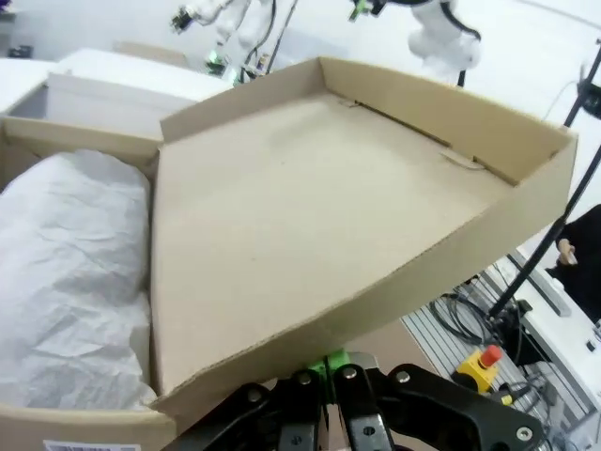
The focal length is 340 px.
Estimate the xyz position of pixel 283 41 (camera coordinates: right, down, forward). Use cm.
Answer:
(-26.0, -214.3, 317.0)

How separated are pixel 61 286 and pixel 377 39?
3.669 meters

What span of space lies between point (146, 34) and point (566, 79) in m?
3.800

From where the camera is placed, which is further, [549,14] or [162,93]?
[549,14]

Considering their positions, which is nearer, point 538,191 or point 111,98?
point 538,191

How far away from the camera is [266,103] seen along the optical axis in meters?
0.352

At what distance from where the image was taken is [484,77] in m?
2.243

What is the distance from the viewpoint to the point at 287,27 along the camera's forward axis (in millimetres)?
3051

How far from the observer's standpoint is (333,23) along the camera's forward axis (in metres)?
3.079

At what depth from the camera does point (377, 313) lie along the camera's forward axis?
0.117 m

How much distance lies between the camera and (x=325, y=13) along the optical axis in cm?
298.8

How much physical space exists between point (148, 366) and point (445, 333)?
71.9cm

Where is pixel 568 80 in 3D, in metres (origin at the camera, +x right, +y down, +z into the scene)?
(1.754, -1.096, 1.602)

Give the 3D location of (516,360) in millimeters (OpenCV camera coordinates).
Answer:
(586, 328, 792)

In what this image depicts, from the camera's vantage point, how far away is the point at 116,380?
176 millimetres

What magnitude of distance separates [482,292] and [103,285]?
40.88 inches

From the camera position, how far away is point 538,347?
0.777 metres

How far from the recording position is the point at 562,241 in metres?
1.350

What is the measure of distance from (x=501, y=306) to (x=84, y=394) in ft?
2.916

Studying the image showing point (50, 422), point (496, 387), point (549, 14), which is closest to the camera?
point (50, 422)

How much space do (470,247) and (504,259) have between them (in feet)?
3.900

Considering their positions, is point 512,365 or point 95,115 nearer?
point 95,115

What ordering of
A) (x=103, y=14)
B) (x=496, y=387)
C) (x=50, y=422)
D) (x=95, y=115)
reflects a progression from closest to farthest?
(x=50, y=422), (x=95, y=115), (x=496, y=387), (x=103, y=14)
